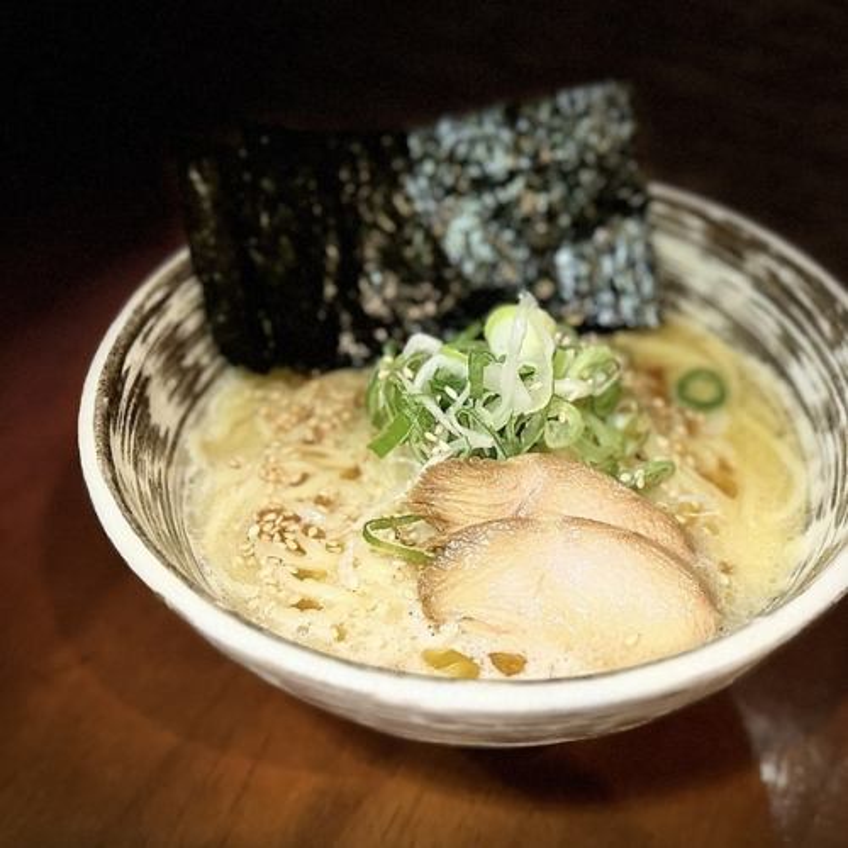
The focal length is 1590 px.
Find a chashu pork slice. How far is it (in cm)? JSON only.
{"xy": [569, 592], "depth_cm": 34.9}
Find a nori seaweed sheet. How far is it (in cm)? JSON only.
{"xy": [418, 226], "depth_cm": 45.5}
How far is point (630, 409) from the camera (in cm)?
42.8
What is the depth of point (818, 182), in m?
0.58
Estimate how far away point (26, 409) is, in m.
0.46
